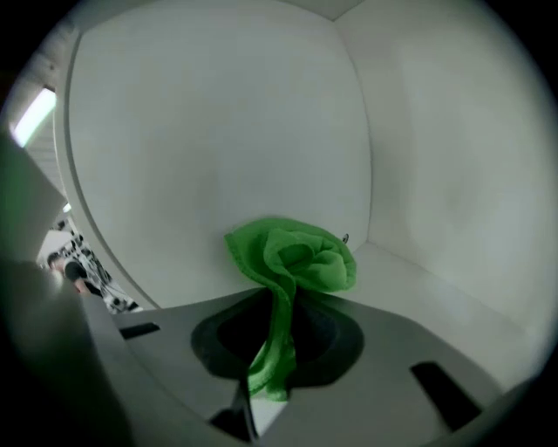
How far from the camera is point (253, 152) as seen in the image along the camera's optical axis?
75 mm

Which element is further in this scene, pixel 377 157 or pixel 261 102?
pixel 377 157

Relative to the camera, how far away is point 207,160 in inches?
2.52

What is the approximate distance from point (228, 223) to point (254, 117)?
0.069 metres

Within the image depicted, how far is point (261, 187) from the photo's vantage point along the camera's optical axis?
0.085m

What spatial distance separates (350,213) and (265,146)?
11.7 centimetres

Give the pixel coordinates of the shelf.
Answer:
(436,287)

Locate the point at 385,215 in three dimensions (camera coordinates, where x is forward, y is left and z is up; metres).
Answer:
(0.144, -0.136, 0.010)

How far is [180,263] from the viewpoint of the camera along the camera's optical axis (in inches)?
2.80

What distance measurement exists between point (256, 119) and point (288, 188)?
51 millimetres

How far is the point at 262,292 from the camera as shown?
87 millimetres

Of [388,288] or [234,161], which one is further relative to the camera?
[388,288]

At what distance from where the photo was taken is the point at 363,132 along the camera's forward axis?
11.4 centimetres

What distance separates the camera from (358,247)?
176 millimetres

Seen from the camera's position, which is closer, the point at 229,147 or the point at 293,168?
the point at 229,147

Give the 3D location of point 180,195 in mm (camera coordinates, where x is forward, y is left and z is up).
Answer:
(62, 55, 15)

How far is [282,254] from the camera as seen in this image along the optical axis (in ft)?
0.334

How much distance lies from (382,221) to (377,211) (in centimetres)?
1.4
